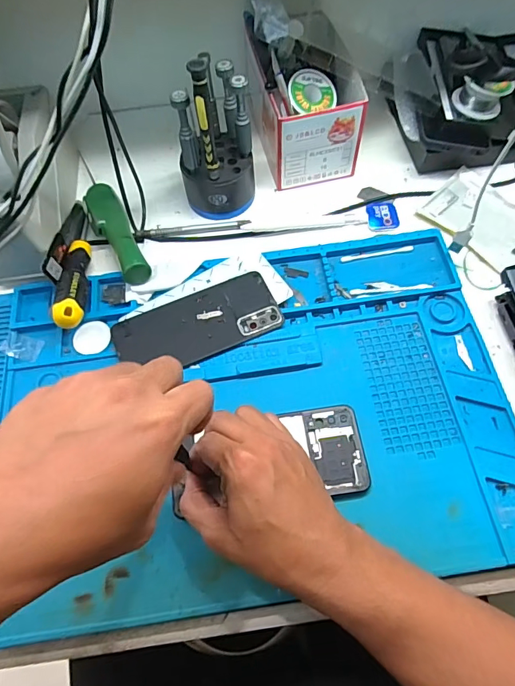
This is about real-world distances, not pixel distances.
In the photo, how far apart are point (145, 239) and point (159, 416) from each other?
1.044ft

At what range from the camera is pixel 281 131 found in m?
0.452

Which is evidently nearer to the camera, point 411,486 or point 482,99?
point 411,486

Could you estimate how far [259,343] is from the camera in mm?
419

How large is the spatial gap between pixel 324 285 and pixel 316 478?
21.2 centimetres

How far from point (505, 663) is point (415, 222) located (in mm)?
399

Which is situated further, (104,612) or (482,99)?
(482,99)

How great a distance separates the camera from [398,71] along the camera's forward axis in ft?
1.850

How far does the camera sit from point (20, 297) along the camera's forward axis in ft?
1.500

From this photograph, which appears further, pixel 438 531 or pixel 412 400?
pixel 412 400

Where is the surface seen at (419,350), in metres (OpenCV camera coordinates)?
(0.154, 0.007, 0.417)

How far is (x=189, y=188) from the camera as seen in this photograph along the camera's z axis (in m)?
0.490

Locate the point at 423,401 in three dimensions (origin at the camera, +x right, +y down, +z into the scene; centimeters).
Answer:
(15.0, 5.3, 39.4)

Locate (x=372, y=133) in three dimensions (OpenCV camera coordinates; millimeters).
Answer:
(143, -260, 547)

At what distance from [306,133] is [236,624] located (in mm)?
459

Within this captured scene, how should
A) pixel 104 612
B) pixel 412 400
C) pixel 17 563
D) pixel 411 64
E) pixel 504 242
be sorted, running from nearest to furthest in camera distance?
pixel 17 563
pixel 104 612
pixel 412 400
pixel 504 242
pixel 411 64

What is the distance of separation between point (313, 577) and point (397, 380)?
19.7 centimetres

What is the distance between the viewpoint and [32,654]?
13.10 inches

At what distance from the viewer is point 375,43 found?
1.737ft

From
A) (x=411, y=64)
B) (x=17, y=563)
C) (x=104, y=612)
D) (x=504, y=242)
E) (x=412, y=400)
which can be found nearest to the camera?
(x=17, y=563)

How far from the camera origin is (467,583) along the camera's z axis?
347mm

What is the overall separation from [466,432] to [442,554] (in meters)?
0.103

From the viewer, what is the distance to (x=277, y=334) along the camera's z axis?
421mm
